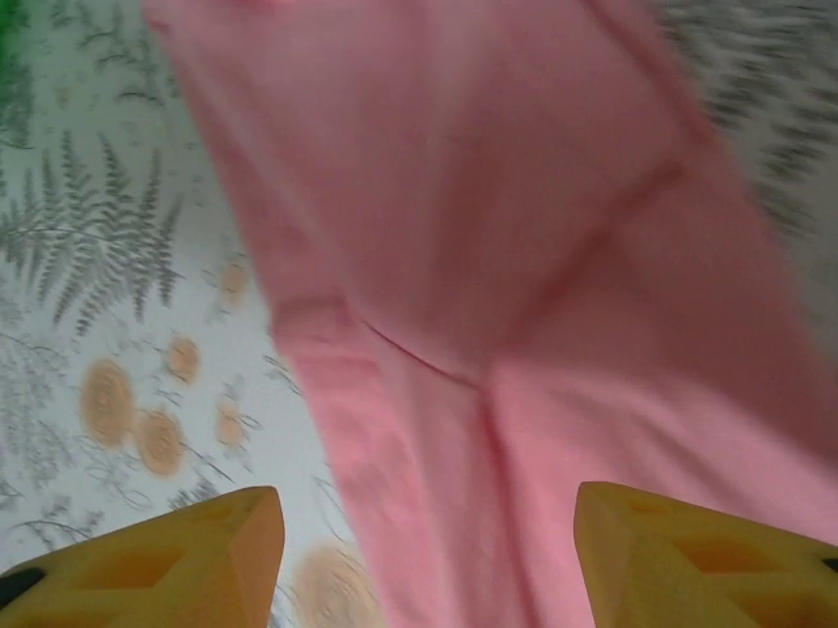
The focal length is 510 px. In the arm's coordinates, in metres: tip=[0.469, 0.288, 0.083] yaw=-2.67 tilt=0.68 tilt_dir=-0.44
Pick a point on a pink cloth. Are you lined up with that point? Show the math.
Pink cloth: pixel (524, 262)
Where the gripper would land if lowered vertically: (515, 455)
Gap right in the image ≈ 0.005 m
Gap up in the image ≈ 0.054 m
Image right, in the arm's axes = (cos(yaw), sin(yaw)) = (cos(-2.67), sin(-2.67)) = (-0.891, -0.454)
Image up, in the arm's axes = (-sin(yaw), cos(yaw)) = (0.454, -0.891)
Move = gap right × image right + gap up × image up = 0.005 × (-0.891, -0.454) + 0.054 × (0.454, -0.891) = (0.020, -0.050) m
New position = tip + move = (0.469, 0.288) + (0.020, -0.050) = (0.489, 0.238) m
Distance to move = √(0.020² + (-0.050)²) = 0.054 m
Lined up (within 0.02 m)? 0.054 ≥ 0.02, so no
